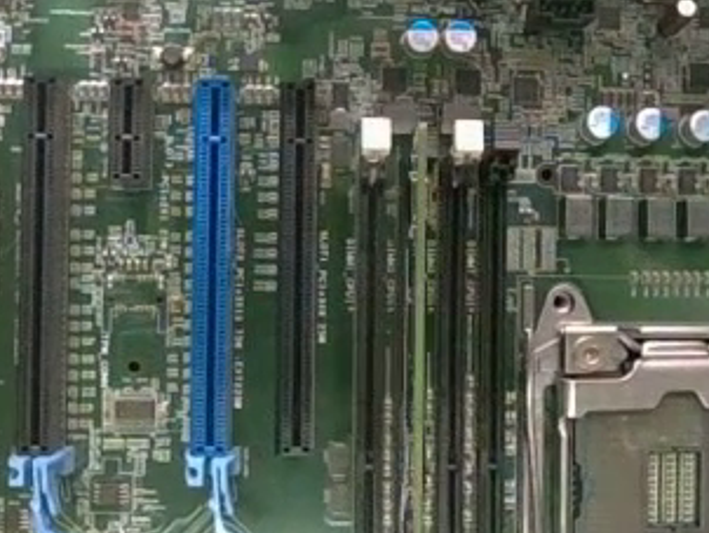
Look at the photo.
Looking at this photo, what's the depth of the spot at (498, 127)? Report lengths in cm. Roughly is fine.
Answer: Approximately 22 centimeters.
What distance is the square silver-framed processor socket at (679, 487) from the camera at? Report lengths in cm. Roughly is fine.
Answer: Approximately 24 centimeters.
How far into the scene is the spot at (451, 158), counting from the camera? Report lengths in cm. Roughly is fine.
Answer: Approximately 23 centimeters.
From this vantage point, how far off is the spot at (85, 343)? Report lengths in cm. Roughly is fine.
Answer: Approximately 23 centimeters.
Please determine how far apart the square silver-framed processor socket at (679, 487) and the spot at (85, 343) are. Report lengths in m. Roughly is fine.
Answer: Approximately 0.15 meters.
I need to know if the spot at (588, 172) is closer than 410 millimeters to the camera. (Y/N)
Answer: Y.
